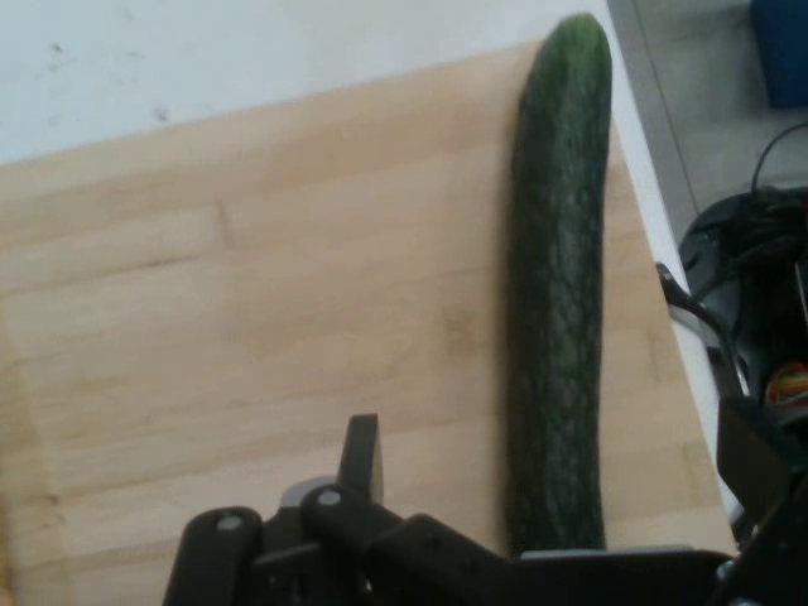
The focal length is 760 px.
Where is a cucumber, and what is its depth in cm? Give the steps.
Location: (553, 291)
Edge pixels: (506, 284), (600, 285)
Size in pixels = sqrt((600 - 506)**2 + (285 - 284)**2) = 94 px
True size ~ 3.5 cm
Distance = focal length * true size / size in pixels = 760 * 3.5 / 94 = 28.3 cm
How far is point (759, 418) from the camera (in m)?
0.156
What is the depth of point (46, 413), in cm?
32.7
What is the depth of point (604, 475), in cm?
29.2
